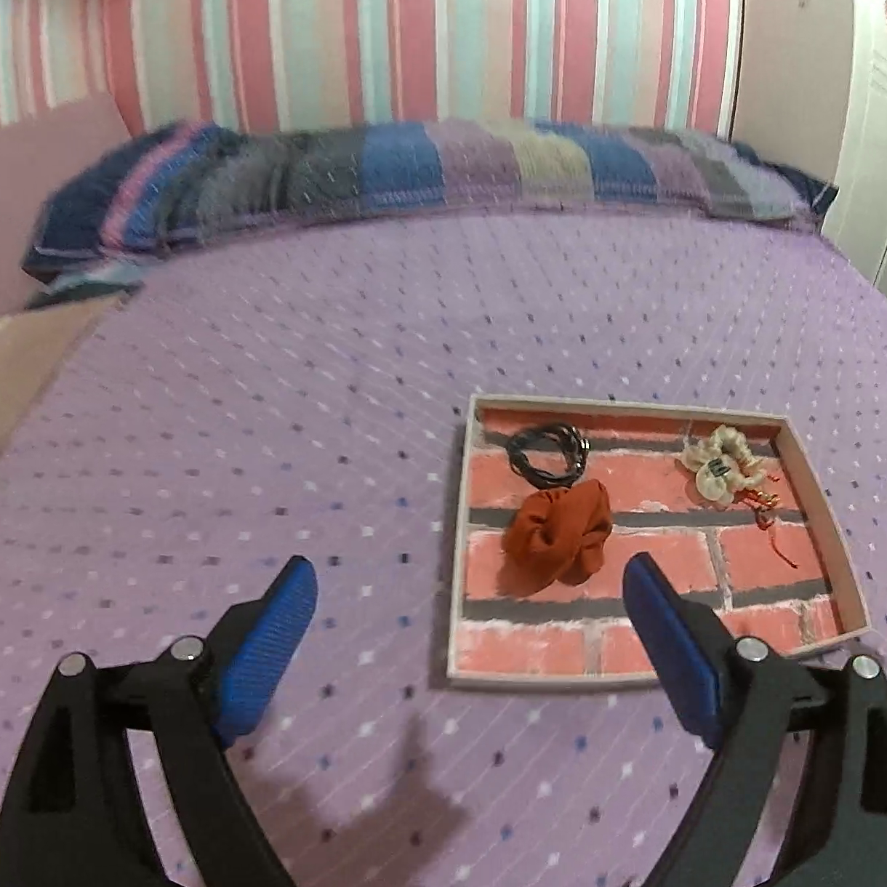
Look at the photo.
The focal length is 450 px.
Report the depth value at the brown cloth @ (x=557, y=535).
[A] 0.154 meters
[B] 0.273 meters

[B]

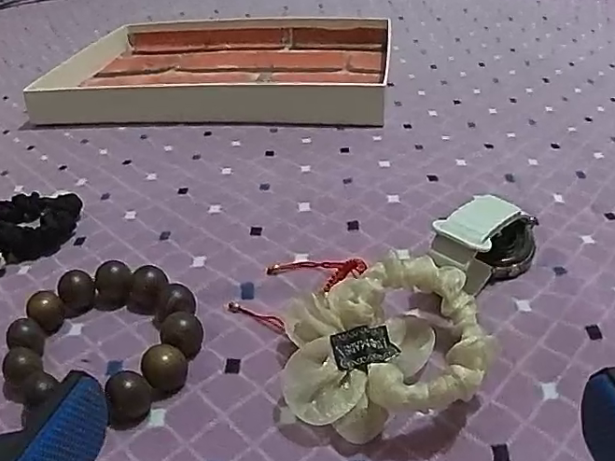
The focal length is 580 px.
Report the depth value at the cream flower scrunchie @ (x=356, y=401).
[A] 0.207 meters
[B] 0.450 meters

[A]

